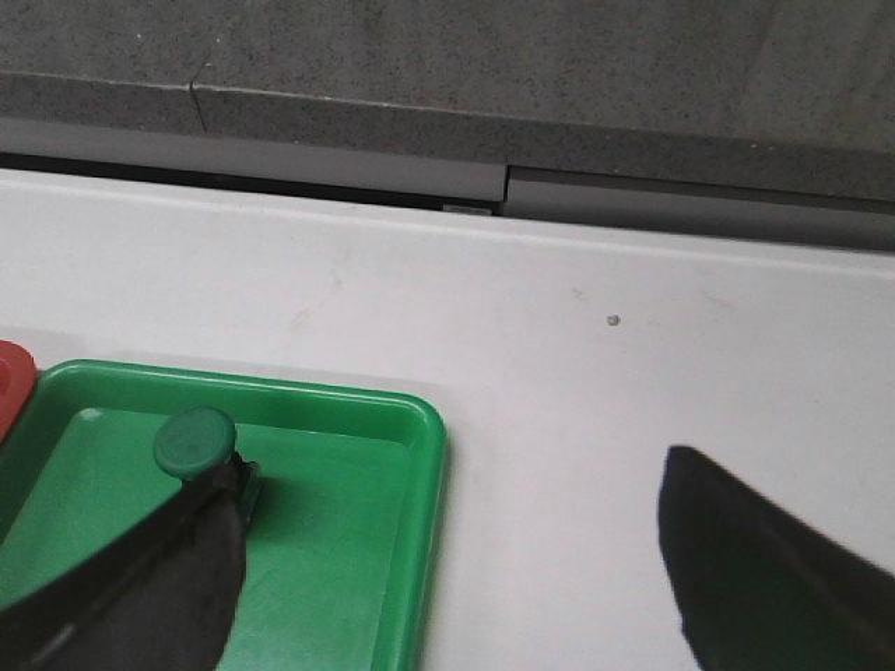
Would rotating the camera to the left push the green button @ (197, 441) further from the centre of view?
no
Which way should the green button @ (197, 441) slide to reach the nearer side edge of the photo, right or left?
left
